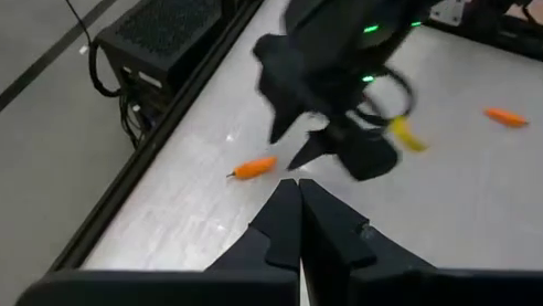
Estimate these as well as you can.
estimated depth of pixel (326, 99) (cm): 30.7
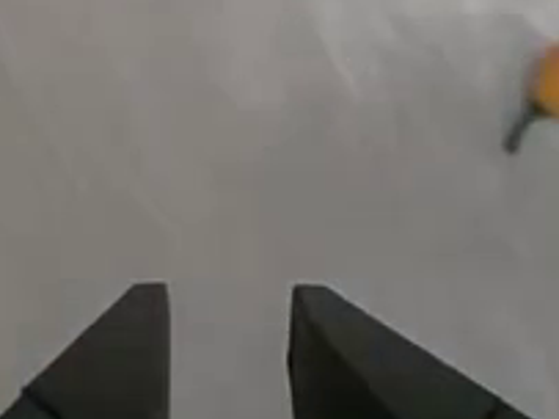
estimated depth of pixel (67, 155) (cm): 22.3
